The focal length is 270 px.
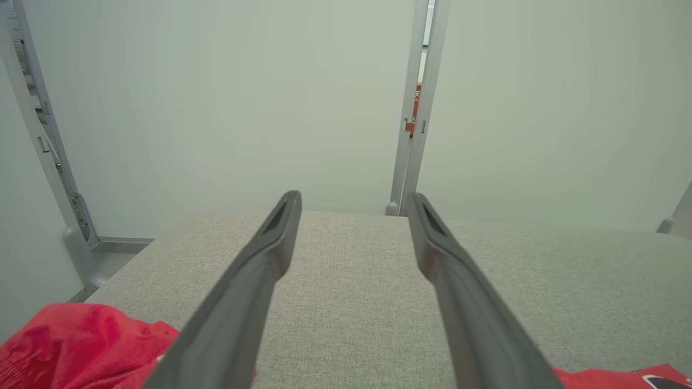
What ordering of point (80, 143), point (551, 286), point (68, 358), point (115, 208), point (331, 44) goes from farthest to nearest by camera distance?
point (115, 208)
point (80, 143)
point (331, 44)
point (551, 286)
point (68, 358)

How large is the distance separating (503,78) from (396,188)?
16.31 inches

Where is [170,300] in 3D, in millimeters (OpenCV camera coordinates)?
(-203, 132, 300)

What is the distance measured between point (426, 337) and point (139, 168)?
0.896 m

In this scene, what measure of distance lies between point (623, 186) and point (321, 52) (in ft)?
3.392

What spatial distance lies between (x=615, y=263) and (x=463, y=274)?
1.696 ft

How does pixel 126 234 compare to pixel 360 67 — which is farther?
pixel 126 234

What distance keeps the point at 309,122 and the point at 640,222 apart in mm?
1183

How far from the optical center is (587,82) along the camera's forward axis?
2.265 feet

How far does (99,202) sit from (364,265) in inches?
36.92

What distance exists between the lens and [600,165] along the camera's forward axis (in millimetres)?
786

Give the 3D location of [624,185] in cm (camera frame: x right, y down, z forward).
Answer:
(90.4, -0.4, 81.4)

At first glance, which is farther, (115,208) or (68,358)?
(115,208)

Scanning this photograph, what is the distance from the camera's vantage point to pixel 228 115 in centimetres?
72.9

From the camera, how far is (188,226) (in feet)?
1.494

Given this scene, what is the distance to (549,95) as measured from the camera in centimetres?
70.5

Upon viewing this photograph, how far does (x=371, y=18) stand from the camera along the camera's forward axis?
64.1cm

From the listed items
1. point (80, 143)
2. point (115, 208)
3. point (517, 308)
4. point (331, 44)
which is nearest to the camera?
point (517, 308)

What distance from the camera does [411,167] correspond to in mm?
795

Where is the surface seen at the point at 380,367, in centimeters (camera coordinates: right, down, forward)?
(3.2, 16.5, 23.8)

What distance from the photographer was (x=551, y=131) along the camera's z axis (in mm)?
744

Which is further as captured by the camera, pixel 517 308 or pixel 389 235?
pixel 389 235

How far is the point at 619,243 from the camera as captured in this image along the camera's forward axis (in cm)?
45.7
